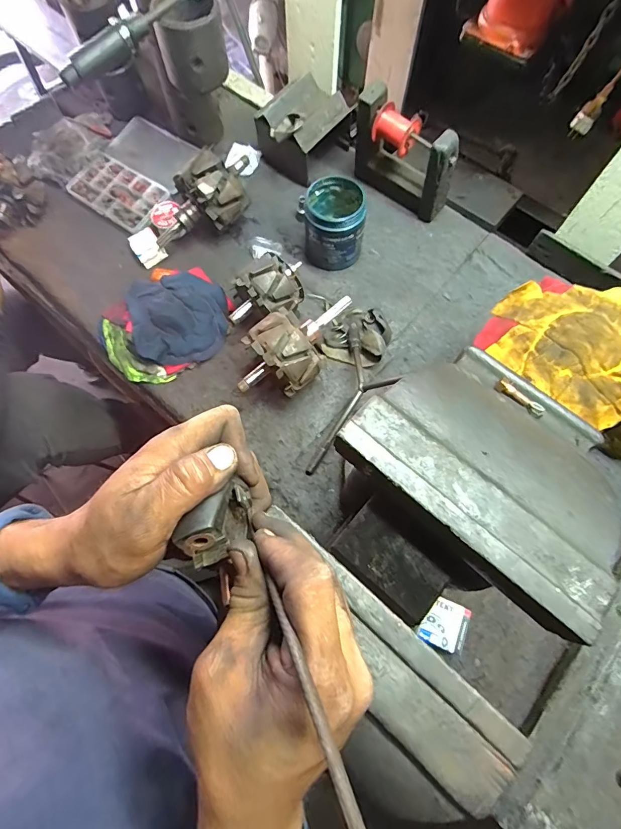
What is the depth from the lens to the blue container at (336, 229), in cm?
62.2
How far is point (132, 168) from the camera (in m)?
0.70
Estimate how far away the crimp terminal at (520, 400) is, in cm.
36.8
